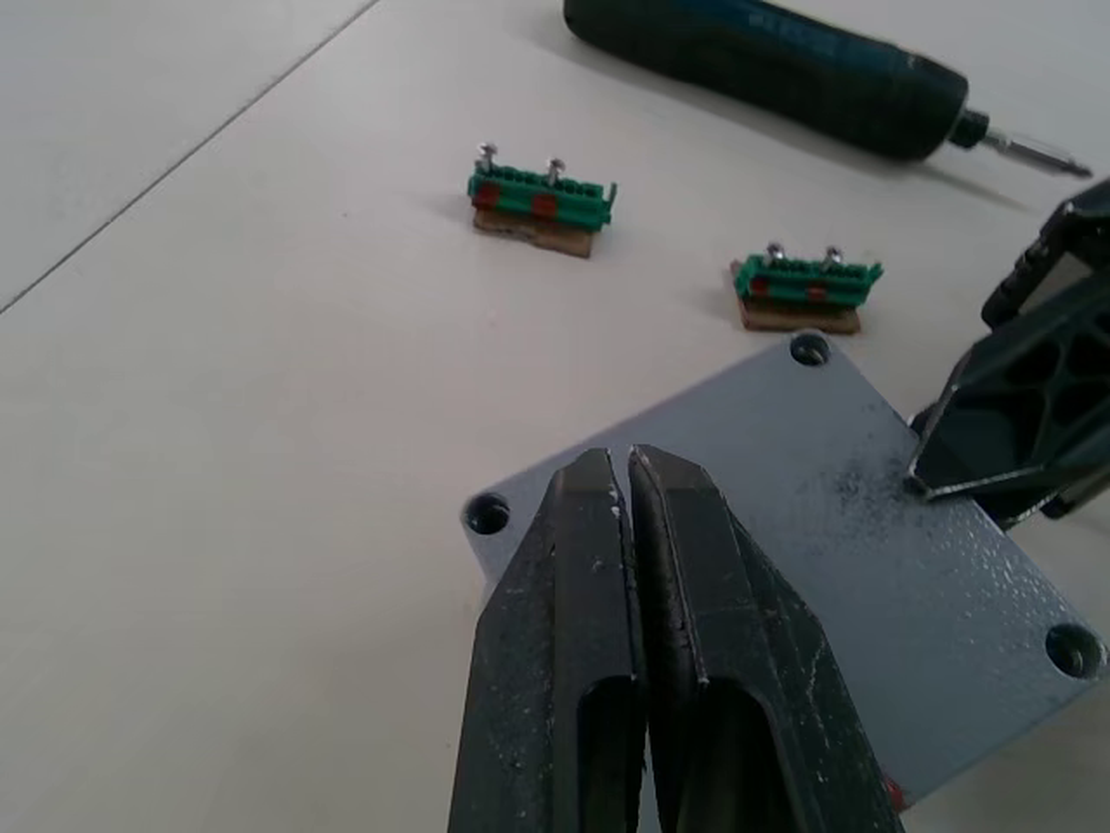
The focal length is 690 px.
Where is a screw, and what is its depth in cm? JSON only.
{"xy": [488, 148], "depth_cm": 22.4}
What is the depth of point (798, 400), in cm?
12.3
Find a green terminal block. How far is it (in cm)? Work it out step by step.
Location: (829, 282)
Endpoints: (732, 270), (874, 281)
Span in the image = √((874 - 732)² + (281 - 270)²) = 142 px
Physical span ≈ 4.8 cm
Distance = focal length · physical span / span in the image = 690 · 4.8 / 142 = 23.3 cm
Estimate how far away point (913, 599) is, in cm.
10.7
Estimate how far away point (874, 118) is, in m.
0.278
